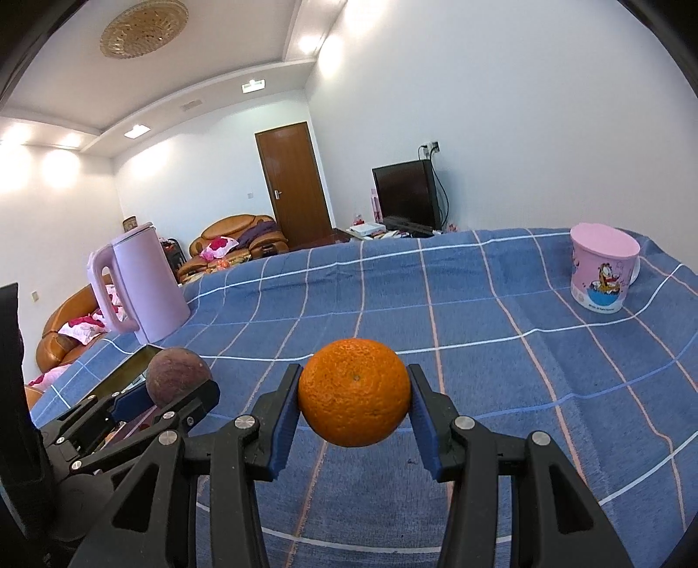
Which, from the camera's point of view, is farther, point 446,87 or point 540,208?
point 446,87

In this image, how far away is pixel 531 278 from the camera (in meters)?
0.307

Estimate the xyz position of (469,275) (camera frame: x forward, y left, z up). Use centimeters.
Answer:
(33.7, -15.8, 3.4)

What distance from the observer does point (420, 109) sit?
1354 mm

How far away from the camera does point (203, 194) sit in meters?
3.535

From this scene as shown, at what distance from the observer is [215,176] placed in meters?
3.515

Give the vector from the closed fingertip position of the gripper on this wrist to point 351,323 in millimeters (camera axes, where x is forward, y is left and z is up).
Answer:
(198, 2, 9)

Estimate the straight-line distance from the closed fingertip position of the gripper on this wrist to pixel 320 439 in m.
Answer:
0.092

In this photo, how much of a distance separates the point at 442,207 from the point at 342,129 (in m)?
1.900

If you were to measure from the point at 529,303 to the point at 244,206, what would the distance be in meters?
4.310

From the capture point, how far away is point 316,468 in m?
0.161

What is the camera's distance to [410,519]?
0.114 metres

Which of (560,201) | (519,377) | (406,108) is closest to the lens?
(519,377)

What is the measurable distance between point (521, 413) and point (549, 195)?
1093 mm

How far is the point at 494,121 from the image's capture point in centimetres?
90.8

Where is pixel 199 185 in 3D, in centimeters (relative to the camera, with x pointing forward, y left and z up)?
(346.7, 241.0, 181.3)

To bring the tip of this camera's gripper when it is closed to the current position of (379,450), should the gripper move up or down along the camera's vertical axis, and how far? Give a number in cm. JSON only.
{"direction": "down", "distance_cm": 6.8}

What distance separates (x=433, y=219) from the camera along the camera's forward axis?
1.527 metres

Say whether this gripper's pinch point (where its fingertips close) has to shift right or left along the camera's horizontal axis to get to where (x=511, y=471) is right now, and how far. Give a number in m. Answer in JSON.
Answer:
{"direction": "right", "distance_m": 0.047}

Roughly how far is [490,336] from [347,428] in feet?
0.689

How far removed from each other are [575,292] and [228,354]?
45.7 centimetres

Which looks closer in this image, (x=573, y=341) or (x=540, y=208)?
(x=573, y=341)

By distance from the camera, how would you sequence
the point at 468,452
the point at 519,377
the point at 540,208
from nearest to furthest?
the point at 468,452, the point at 519,377, the point at 540,208

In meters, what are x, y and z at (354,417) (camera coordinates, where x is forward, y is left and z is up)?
(0.087, -0.001, -0.041)

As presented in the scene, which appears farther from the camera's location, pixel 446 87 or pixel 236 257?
pixel 236 257

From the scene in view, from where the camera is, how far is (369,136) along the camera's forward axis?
2143mm

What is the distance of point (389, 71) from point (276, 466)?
219.3 centimetres
